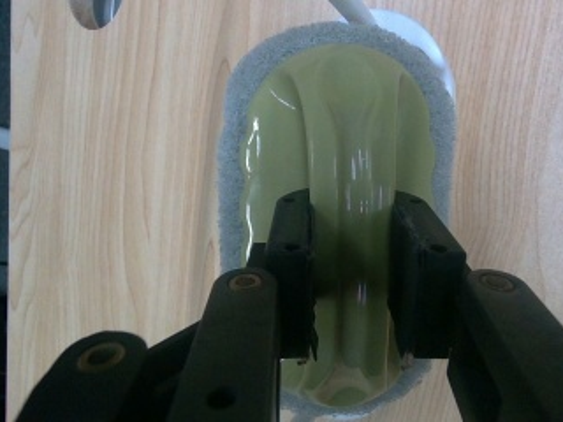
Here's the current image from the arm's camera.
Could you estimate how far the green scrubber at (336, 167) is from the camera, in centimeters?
9.5 centimeters
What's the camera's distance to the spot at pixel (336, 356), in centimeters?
9.6 centimeters
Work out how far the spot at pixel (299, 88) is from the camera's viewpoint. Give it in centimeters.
9.9 centimeters
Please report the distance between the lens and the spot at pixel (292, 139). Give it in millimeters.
108 millimeters
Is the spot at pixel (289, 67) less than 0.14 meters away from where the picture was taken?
yes
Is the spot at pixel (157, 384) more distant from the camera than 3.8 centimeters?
yes
